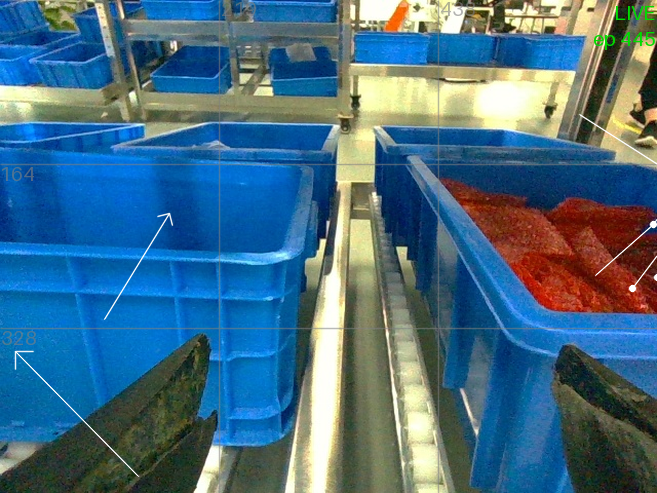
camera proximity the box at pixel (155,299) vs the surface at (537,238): the box at pixel (155,299)
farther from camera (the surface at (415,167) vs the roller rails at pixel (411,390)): the surface at (415,167)
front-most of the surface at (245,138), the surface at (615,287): the surface at (615,287)
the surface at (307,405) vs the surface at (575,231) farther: the surface at (575,231)
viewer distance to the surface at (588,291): 39.1 cm
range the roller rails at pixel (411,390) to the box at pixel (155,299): 25.0 cm
